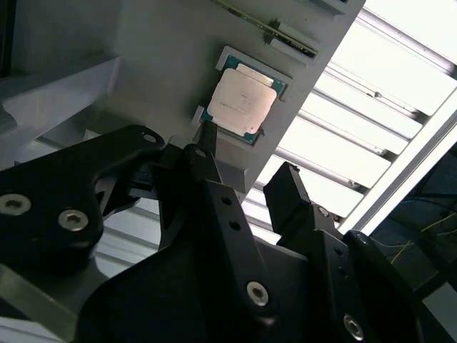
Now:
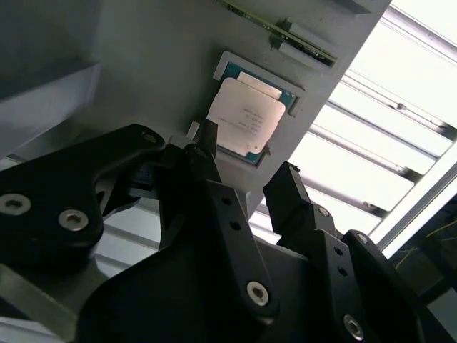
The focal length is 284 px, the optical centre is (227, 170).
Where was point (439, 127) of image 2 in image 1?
[411, 113]
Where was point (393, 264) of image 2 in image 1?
[388, 258]
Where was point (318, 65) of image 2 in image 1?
[303, 58]
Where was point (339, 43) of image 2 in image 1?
[321, 39]
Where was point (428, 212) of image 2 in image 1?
[404, 189]
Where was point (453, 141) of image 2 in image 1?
[423, 125]
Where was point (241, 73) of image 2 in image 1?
[239, 64]
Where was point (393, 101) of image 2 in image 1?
[371, 90]
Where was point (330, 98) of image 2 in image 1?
[315, 87]
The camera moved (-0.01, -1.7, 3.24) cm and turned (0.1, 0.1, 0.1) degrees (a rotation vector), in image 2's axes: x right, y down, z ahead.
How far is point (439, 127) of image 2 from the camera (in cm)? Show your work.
In image 1: (411, 113)
Lens distortion: small
Without the rotation = (411, 113) rotated by (-0.1, -0.1, -0.1) degrees = (410, 113)
Shift in x = 410 − 439 = -29 px
Pixels from centre = 410 − 227 = 183 px
Depth = (focal length × move right − pixels from centre × move ahead) ÷ shift = (284 × (-0.01) − 183 × 3.24) ÷ (-29) = (-2.84 − 592.92) ÷ (-29) = -595.76 ÷ (-29) = 20.5 cm
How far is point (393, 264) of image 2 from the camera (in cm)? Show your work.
In image 1: (388, 258)
Lens distortion: small
Without the rotation = (388, 258) rotated by (-0.1, -0.1, -0.1) degrees = (388, 258)
Shift in y = 258 − 264 = -6 px, too small to triangulate
Estimated depth ≈ 137.4 cm
